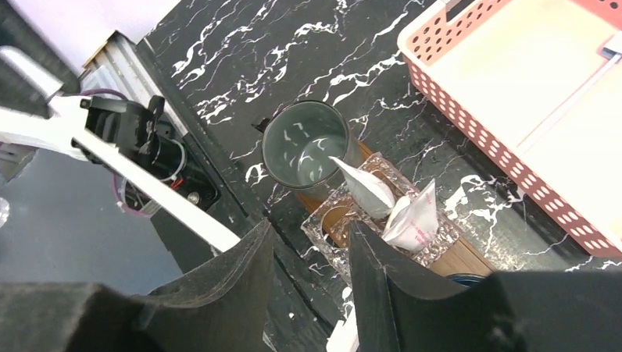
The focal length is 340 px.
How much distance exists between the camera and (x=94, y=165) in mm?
578

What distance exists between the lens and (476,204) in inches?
14.28

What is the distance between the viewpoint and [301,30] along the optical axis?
505mm

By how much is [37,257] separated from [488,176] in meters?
0.696

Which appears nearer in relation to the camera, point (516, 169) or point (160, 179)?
point (516, 169)

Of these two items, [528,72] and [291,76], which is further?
[291,76]

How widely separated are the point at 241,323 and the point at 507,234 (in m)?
0.345

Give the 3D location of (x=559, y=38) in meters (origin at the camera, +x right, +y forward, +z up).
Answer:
(0.279, 0.376, 0.154)

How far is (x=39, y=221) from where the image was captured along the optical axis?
588mm

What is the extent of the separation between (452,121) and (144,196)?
44.4 centimetres

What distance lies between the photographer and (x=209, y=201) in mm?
476

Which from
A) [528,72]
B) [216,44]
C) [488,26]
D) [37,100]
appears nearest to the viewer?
[37,100]

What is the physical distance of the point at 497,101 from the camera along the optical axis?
38.1 centimetres

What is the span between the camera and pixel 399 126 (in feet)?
1.362

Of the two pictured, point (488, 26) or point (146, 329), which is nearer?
point (146, 329)

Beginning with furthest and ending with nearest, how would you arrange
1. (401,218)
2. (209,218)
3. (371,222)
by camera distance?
(371,222) → (209,218) → (401,218)

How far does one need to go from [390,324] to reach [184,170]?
0.470 m

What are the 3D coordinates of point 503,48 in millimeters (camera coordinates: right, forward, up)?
(226, 394, 149)

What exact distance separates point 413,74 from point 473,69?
3.07 inches

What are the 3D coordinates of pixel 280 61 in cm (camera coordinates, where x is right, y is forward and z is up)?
(-4.5, 50.4, 16.9)

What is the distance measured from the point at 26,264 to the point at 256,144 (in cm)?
45.7

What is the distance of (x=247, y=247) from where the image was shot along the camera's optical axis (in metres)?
0.108

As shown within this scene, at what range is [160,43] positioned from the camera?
60.5 cm
